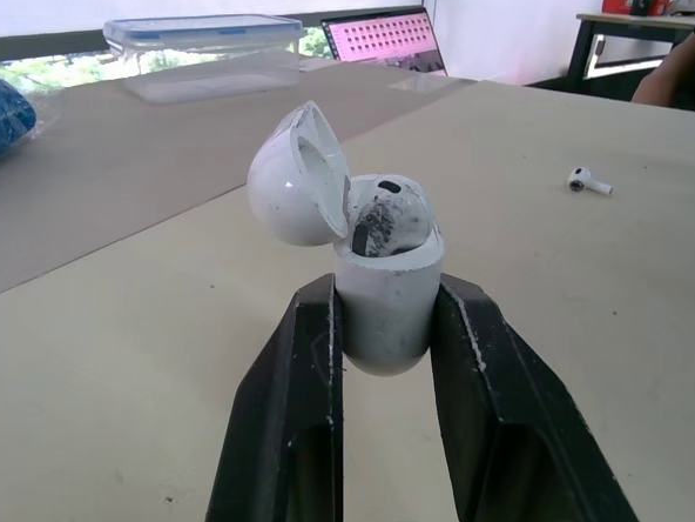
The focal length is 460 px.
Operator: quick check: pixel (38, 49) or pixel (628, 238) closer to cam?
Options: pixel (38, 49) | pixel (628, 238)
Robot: pixel (628, 238)
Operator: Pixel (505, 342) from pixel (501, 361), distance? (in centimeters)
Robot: 0.4 centimetres
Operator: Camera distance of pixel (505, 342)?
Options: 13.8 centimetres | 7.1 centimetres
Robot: 7.1 centimetres
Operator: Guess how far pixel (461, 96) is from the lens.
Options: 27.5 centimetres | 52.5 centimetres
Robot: 52.5 centimetres
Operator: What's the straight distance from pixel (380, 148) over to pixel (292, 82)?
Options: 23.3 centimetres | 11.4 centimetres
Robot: 23.3 centimetres
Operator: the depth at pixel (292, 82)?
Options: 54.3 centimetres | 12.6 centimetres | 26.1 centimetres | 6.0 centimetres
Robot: 54.3 centimetres
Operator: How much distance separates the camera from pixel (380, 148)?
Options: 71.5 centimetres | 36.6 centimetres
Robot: 36.6 centimetres
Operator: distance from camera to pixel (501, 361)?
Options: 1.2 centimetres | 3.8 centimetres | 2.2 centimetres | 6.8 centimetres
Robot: 6.8 centimetres
